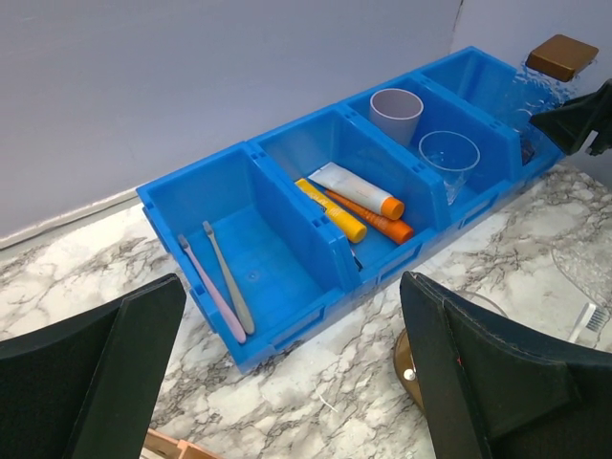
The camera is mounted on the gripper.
1. Depth-wise, which is further back, pixel (58,18) or pixel (73,330)?
Pixel (58,18)
2. Depth-wise, which is further back, pixel (545,285) or pixel (161,142)?
Pixel (161,142)
3. Depth-wise, which is further back, pixel (84,154) or pixel (371,336)?
Pixel (84,154)
4. Range to pixel (509,95)?
54.4cm
5. Find the real distance, not the image one, between pixel (545,285) and pixel (84,154).
66.2cm
6. What distance separates pixel (58,18) from pixel (371,336)?
51.0cm
7. If you stretched a string from pixel (161,142) straight to pixel (509,95), how long would it be?
53.0cm
